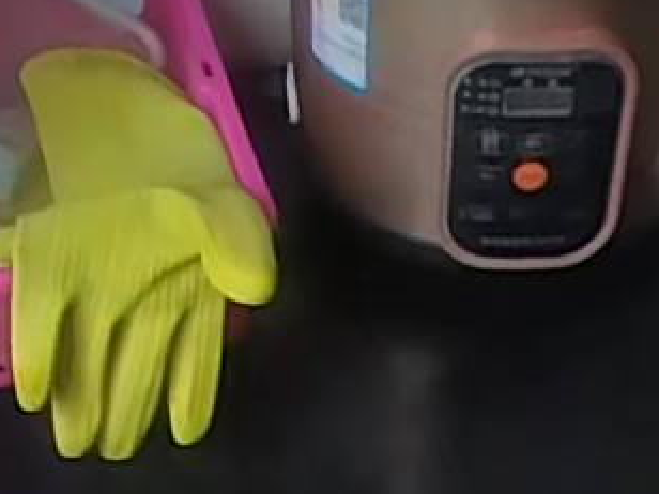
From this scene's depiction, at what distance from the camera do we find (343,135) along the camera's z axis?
64.6cm

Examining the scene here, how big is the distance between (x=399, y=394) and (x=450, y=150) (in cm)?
14.3

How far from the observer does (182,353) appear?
573 mm

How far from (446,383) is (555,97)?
173 millimetres

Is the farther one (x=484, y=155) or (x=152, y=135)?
(x=152, y=135)

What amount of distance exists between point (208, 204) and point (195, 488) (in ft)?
0.45

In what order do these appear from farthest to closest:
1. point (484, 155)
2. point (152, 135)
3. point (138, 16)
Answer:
1. point (138, 16)
2. point (152, 135)
3. point (484, 155)

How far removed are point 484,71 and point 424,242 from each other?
0.12m

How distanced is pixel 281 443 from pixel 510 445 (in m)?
0.11

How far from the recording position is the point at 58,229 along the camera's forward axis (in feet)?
1.79

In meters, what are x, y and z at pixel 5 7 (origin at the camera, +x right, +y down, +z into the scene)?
(-0.182, -0.135, 0.707)

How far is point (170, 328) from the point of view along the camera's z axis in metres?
0.56

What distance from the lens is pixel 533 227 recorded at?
1.978ft

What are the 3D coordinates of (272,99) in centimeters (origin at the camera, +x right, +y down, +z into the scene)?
(-3.1, -7.9, 68.0)

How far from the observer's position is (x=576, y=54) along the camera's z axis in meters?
0.55

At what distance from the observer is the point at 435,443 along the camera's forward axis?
589mm

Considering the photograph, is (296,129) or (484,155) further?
(296,129)

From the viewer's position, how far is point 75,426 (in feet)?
1.83

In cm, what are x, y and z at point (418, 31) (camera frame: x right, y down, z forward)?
(3.9, -9.6, 56.5)

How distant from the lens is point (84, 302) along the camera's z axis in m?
0.55

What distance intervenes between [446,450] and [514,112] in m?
0.16

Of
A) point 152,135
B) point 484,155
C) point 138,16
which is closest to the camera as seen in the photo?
point 484,155
